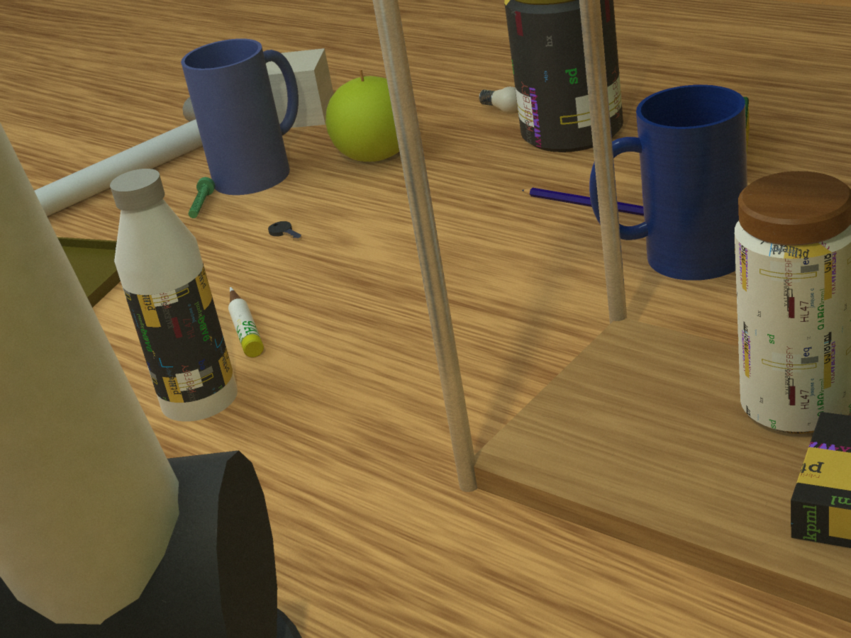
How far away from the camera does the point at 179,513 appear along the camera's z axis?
53.9 cm

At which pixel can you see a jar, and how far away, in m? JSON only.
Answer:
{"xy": [794, 299], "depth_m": 0.677}

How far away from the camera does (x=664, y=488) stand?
27.85 inches

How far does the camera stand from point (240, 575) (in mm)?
560

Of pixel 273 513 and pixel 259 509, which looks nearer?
pixel 259 509

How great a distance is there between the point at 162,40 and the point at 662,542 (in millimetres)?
1041

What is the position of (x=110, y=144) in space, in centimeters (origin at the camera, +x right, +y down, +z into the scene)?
(-30.4, -16.8, 128.2)

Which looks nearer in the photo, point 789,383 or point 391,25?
point 391,25

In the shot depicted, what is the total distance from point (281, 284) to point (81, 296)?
20.98 inches

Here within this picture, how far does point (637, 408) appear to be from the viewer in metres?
0.770

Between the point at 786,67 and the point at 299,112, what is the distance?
0.444 m

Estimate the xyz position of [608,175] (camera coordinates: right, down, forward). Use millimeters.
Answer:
(110, -86, 798)

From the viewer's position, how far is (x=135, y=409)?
1.657 feet

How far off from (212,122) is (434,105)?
231 millimetres

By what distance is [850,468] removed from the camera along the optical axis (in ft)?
2.162

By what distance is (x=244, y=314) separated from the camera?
3.073 ft

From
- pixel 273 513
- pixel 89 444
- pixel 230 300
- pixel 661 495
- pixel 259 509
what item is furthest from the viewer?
pixel 230 300

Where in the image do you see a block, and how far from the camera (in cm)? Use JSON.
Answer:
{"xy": [308, 86], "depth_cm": 122.4}

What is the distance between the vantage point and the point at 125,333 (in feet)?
3.175
